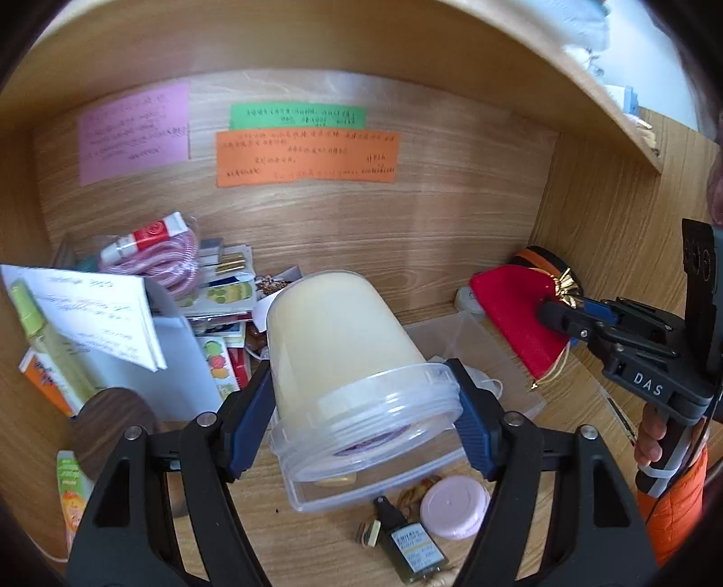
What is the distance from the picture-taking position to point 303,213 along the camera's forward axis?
0.313m

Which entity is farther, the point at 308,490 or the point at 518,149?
the point at 518,149

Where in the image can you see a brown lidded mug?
(118, 425)

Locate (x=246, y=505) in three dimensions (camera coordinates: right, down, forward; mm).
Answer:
(-109, 203, 190)

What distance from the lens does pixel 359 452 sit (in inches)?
3.22

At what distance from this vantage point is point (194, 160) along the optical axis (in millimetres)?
228

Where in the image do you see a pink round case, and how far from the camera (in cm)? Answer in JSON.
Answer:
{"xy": [454, 506], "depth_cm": 17.1}

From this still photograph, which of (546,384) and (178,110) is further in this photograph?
(546,384)

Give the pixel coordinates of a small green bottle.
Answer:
(411,551)

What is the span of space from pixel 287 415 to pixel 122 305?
5.28 inches

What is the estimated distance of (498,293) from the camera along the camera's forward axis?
15.8 cm

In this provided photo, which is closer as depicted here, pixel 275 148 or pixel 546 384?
pixel 275 148

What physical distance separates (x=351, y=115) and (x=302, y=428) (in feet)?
0.982

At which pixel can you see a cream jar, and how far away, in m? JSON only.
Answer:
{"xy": [344, 352], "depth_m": 0.083}

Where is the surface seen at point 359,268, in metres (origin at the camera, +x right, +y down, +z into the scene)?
(-0.002, -0.033, 0.384)

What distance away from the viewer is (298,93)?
0.225 metres

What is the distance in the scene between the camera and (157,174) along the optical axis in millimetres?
217

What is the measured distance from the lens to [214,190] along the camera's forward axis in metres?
0.257

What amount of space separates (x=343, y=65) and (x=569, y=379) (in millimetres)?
528

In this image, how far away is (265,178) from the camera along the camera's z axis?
27.2cm

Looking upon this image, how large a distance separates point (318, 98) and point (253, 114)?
6.9 centimetres
